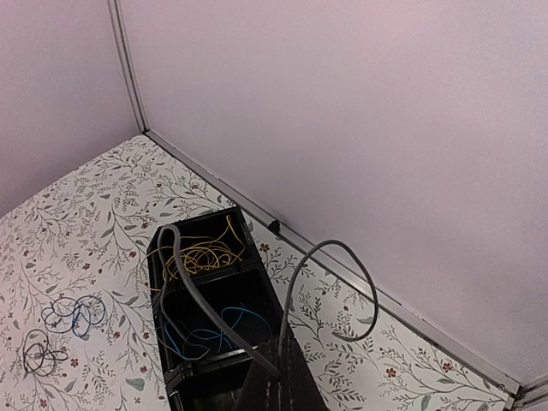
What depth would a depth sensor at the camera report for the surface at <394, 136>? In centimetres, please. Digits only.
30.6
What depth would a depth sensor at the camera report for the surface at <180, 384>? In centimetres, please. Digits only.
28.8
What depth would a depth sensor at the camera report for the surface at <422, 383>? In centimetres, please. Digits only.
32.5
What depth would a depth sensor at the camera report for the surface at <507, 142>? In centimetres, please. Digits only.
21.0
